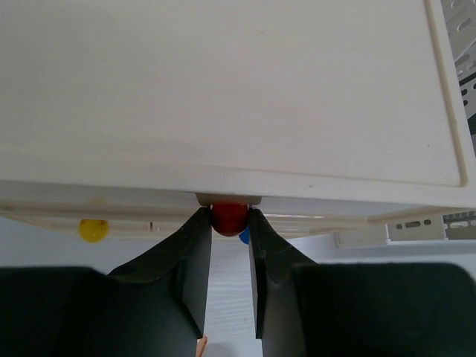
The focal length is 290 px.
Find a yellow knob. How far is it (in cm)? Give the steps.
Location: (93, 230)
Edges: (79, 231), (108, 231)
Span in the image = 108 - 79 = 29 px
Actual span ≈ 1.8 cm
Depth = focal length · actual span / span in the image = 290 · 1.8 / 29 = 18.0 cm
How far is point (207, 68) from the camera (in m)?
0.114
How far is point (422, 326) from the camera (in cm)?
2.9
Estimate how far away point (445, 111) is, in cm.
14.6
